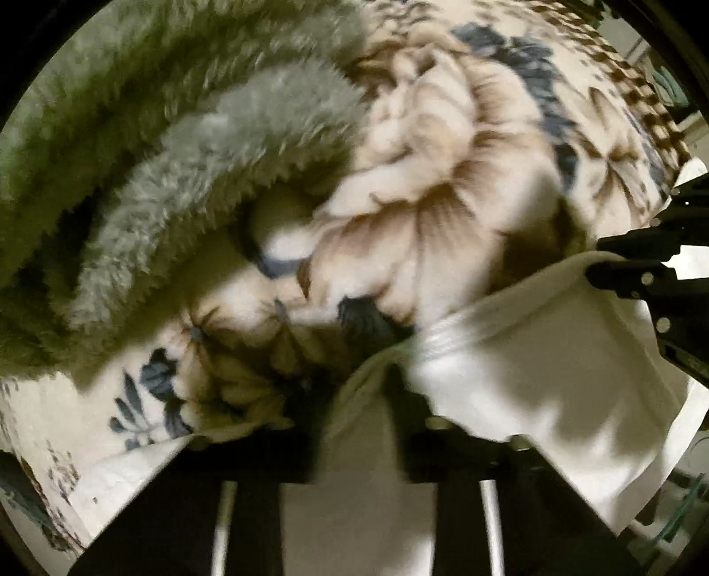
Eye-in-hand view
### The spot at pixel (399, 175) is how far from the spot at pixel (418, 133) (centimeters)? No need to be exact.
3 cm

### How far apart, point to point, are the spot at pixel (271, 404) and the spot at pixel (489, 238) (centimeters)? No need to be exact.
13 cm

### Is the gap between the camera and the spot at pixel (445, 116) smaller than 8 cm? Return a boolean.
false

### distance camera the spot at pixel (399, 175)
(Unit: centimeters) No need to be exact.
11 cm

